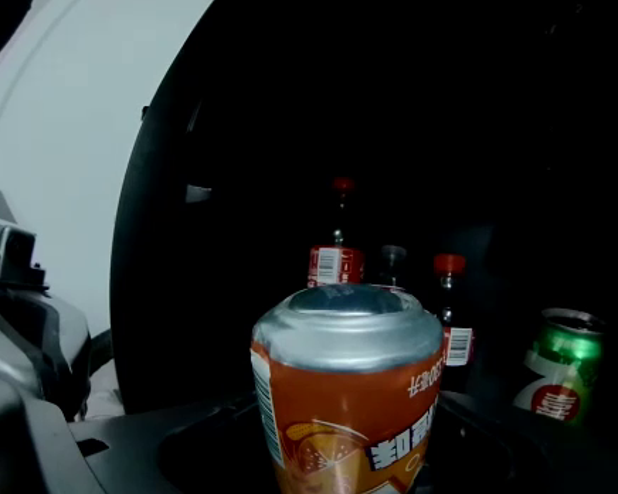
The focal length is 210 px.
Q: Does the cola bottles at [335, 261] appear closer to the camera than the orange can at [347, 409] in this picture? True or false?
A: False.
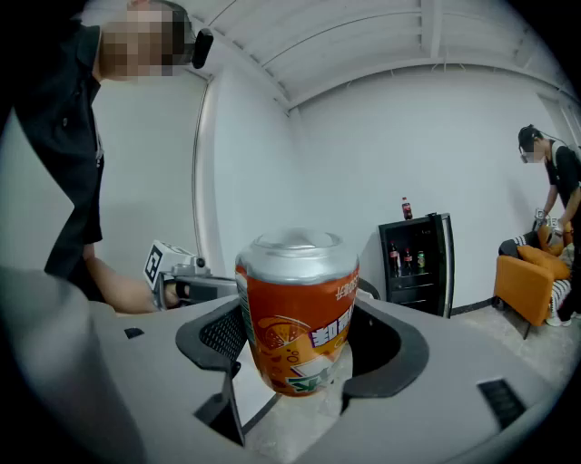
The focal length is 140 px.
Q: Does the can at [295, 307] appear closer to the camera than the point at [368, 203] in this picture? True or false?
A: True.
